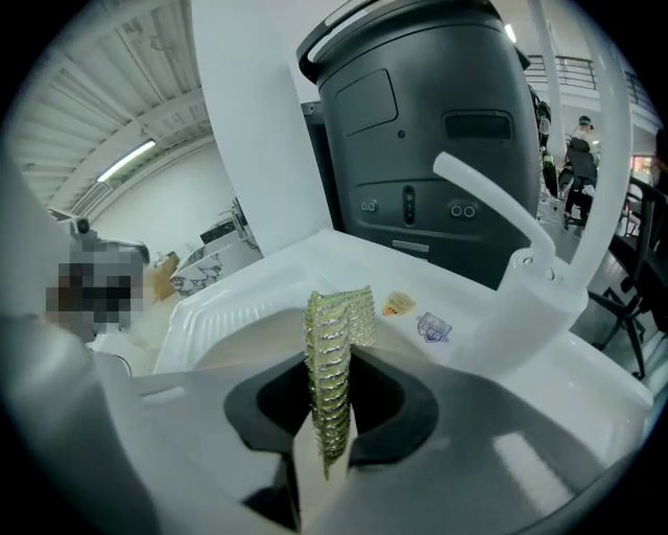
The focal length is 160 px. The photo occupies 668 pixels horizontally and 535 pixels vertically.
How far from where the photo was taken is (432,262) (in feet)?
1.149

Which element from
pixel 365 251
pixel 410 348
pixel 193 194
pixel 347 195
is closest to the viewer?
pixel 410 348

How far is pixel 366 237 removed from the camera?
0.471m

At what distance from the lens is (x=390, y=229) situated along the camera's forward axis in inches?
15.49

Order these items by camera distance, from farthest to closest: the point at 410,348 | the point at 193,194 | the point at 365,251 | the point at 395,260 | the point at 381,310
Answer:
the point at 193,194
the point at 365,251
the point at 395,260
the point at 381,310
the point at 410,348

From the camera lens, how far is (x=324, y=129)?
41.2cm

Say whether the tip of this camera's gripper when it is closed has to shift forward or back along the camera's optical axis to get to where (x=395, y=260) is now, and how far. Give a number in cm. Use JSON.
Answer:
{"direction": "forward", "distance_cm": 14.4}

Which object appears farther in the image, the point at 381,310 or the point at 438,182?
the point at 438,182

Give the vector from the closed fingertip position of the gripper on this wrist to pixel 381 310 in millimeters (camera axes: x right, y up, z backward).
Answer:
(69, -7, -90)

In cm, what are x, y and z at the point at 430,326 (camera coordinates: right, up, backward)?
(10.9, -6.9, -15.5)

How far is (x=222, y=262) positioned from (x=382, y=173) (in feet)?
2.333

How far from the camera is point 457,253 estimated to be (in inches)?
11.67

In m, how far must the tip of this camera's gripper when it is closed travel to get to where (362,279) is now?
0.159

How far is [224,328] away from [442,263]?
1.654 ft

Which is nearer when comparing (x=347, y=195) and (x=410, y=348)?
(x=410, y=348)

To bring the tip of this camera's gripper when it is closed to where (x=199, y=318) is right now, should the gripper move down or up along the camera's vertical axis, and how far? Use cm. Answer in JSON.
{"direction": "down", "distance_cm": 7.1}

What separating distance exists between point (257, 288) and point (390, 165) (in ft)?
1.351

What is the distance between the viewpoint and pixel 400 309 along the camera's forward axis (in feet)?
0.613

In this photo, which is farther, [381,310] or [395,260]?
[395,260]

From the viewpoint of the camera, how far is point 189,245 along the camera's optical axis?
269.7 centimetres

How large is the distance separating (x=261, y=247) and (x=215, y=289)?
25.7 cm

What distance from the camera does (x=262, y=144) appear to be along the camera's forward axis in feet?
1.050

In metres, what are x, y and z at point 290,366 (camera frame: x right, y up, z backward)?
(-0.023, -0.055, -0.075)

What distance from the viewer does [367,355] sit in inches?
3.35

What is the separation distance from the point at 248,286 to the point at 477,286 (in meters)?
0.420

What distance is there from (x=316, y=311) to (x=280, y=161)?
419 millimetres

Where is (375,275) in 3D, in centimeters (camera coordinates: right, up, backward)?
(6.7, -1.6, -24.8)
